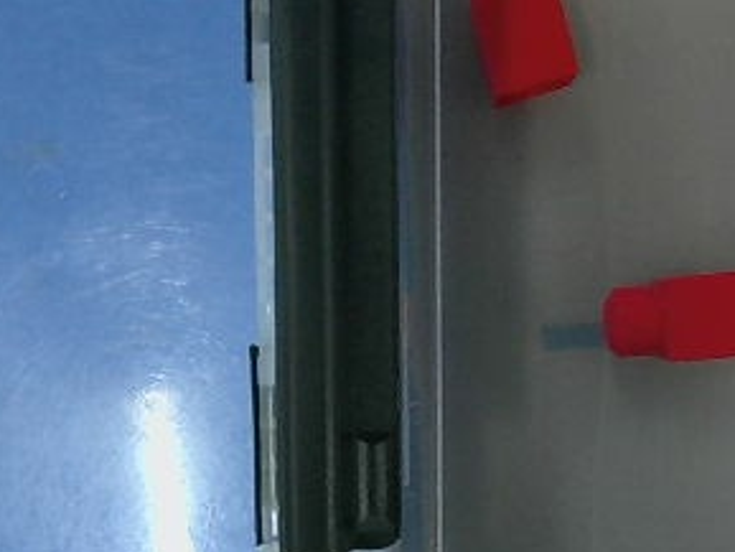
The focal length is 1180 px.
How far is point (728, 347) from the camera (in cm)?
43.1
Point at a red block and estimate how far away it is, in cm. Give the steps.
Pixel: (703, 316)
Opposite edges: (683, 278), (691, 359)
Size in pixels = sqrt((691 - 683)^2 + (359 - 278)^2) = 81 px
Physical size ≈ 3.0 cm
Depth = focal length * physical size / size in pixels = 1180 * 3.0 / 81 = 43.7 cm
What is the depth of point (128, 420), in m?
0.478
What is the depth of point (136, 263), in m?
0.472
